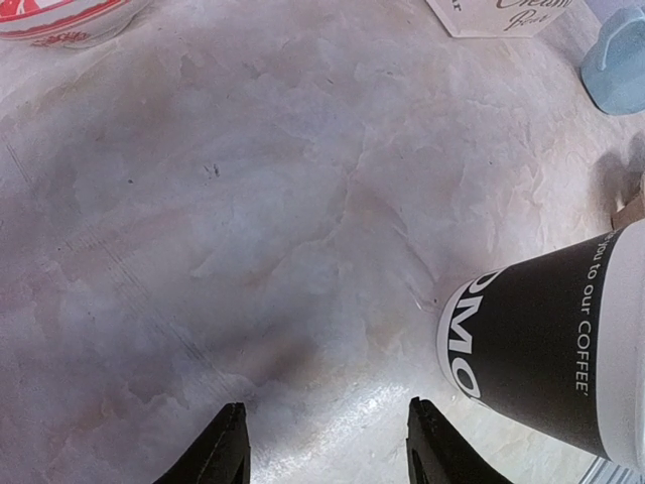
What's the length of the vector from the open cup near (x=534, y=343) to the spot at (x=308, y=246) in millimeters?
They're about 94 mm apart.
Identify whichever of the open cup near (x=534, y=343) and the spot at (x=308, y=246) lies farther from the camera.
Looks like the spot at (x=308, y=246).
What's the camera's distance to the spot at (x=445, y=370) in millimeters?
It's roughly 150 mm from the lens.
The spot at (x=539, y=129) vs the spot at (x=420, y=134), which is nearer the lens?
The spot at (x=420, y=134) is nearer.
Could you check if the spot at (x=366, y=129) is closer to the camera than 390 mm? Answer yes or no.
Yes.
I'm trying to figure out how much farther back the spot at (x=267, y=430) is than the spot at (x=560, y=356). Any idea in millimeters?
Close to 53 mm.
